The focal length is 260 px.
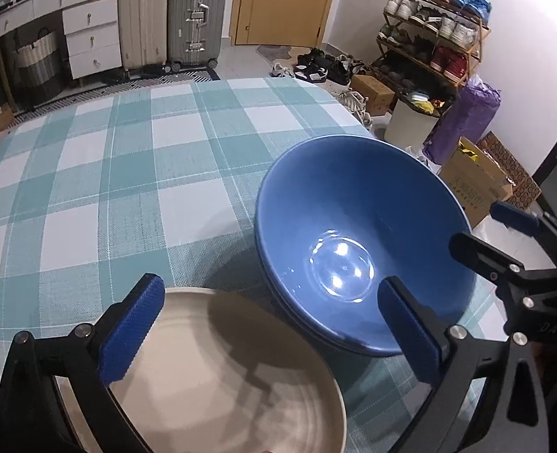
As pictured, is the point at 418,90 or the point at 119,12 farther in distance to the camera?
the point at 418,90

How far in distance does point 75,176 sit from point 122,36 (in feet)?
5.750

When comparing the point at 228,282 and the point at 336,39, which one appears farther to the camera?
the point at 336,39

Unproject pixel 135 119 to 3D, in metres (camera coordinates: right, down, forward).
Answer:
(-0.279, -0.202, 0.410)

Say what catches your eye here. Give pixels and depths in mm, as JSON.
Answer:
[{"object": "cream plate", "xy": [227, 378], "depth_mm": 214}, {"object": "tabletop", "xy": [110, 174], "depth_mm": 330}]

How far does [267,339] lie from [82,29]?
2.125 m

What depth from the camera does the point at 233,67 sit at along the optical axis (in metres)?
1.929

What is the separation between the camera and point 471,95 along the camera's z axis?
3.667 feet

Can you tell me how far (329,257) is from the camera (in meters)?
0.268

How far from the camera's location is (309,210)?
10.25 inches

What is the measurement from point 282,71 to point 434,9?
1.396 metres

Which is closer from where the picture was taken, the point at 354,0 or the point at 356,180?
the point at 356,180

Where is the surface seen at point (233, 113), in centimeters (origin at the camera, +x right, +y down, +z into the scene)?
(-9.0, -22.5, 46.9)

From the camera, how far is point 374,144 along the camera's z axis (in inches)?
9.90

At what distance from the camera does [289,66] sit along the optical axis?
83.90 inches

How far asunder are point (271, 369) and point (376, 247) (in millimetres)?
173

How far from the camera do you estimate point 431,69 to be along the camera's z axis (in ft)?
4.405

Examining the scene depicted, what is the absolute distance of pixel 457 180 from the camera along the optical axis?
118.4cm
